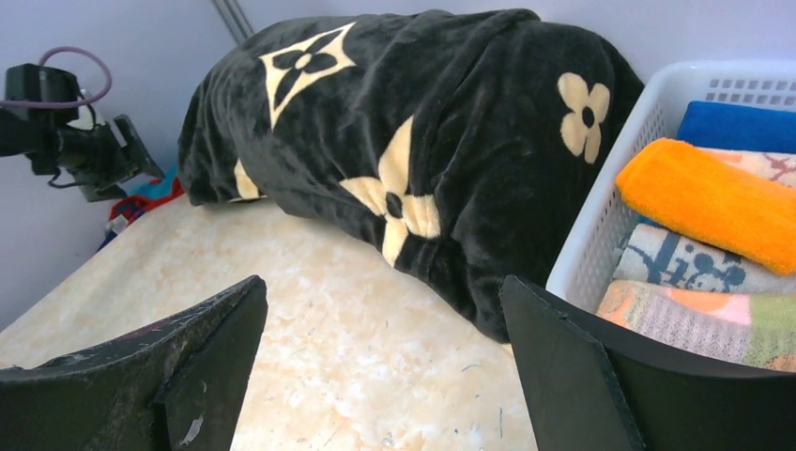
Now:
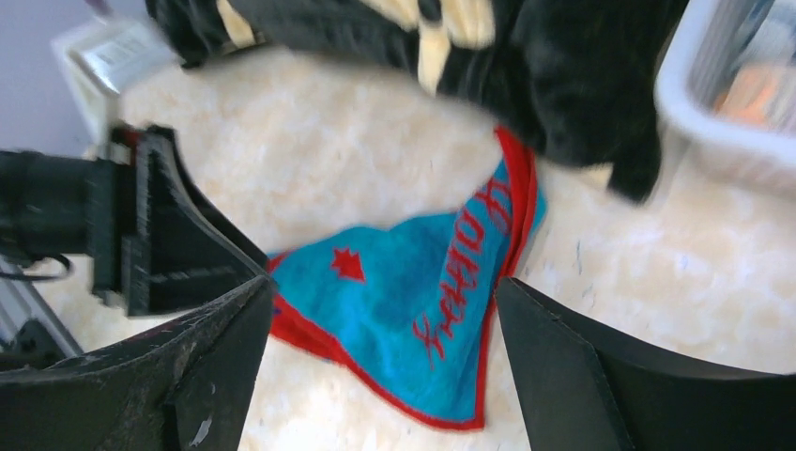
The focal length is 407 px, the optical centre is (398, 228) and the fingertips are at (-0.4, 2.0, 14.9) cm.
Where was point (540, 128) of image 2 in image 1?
[472, 303]
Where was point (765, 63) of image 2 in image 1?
[630, 278]
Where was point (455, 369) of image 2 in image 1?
out of view
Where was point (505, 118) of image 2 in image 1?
[446, 294]
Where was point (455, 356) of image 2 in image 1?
out of view
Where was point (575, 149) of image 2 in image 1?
[498, 324]
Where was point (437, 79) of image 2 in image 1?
[396, 256]
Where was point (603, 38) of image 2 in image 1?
[515, 246]
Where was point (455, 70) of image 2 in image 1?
[410, 252]
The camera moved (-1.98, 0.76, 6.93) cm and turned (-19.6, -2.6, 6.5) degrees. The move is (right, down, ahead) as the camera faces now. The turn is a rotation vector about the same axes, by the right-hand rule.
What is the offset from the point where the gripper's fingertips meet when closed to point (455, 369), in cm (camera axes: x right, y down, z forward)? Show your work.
In image 1: out of view, so can't triangulate
Depth ~ 29.0 cm
Right of the camera = (x - centre x) * depth / focal length = (455 - 398) * 29.0 / 407 = 4.1 cm
Down from the camera = (y - centre y) * depth / focal length = (369 - 228) * 29.0 / 407 = 10.0 cm
From the fingertips = (right, down, depth) - fingertips = (4.1, 10.0, 29.0) - (-0.4, 2.0, 14.9) = (4.5, 8.0, 14.1) cm
Is that point where the fingertips would close? no
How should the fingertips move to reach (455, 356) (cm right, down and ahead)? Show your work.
In image 1: out of view, so can't triangulate
Depth ~ 29.0 cm
Right of the camera = (x - centre x) * depth / focal length = (455 - 398) * 29.0 / 407 = 4.1 cm
Down from the camera = (y - centre y) * depth / focal length = (356 - 228) * 29.0 / 407 = 9.1 cm
From the fingertips = (right, down, depth) - fingertips = (4.1, 9.1, 29.0) - (-0.4, 2.0, 14.9) = (4.5, 7.1, 14.1) cm
Is that point where the fingertips would close? no
